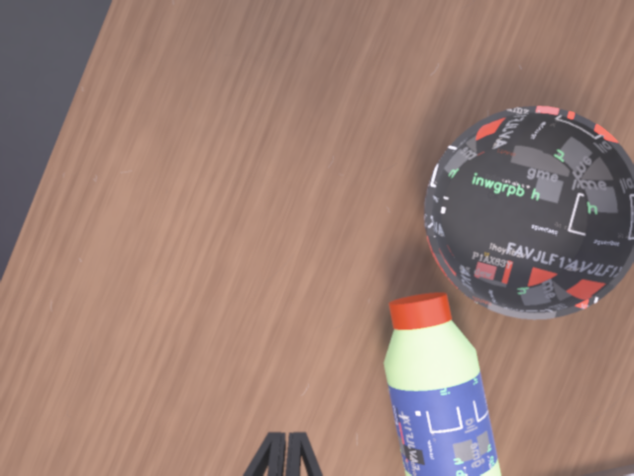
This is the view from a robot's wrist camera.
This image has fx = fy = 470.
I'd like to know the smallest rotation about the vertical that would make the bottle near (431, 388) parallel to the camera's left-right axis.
79°.
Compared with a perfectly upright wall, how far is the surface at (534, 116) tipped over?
7°.
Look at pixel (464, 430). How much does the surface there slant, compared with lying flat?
17°.
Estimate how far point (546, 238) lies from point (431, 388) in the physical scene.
10.7 centimeters.
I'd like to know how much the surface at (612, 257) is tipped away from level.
79°.
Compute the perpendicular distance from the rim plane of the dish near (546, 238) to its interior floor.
3.0 centimeters.
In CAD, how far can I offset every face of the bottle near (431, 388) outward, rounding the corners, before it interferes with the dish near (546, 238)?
0.6 centimeters.
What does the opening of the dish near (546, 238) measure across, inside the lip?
9.8 centimeters.
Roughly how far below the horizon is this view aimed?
85°.
